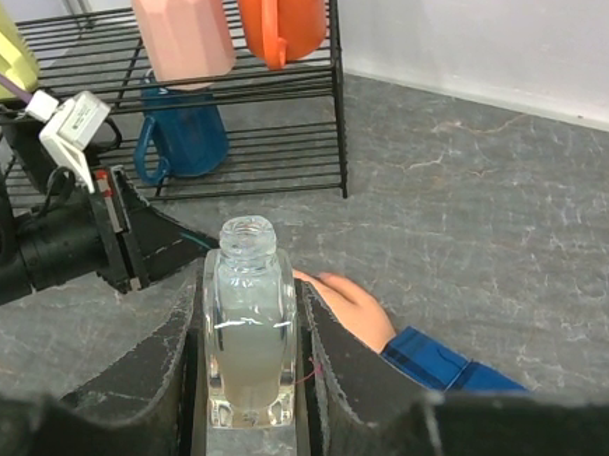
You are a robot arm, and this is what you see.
What's the real length of the bottle at x=247, y=280, longest dimension?
49 millimeters
Which is nearer to the camera, would you say: the blue plaid sleeve at x=422, y=357 or the bottle at x=247, y=280?
the bottle
Tell me how far into the scene the blue mug at x=188, y=136 sits, measured from the camera.
590 millimeters
What's the grasp width for the bottle at x=247, y=280?
20 millimeters
